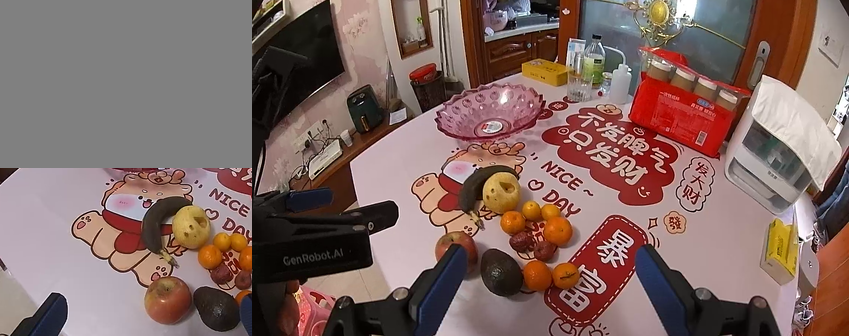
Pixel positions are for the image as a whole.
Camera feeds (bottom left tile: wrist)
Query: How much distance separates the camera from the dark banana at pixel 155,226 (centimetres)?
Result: Approximately 36.9 cm
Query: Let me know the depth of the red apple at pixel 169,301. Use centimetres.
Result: Approximately 27.4 cm
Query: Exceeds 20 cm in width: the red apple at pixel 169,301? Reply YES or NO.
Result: NO
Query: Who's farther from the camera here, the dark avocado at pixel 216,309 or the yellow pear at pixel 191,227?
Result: The yellow pear
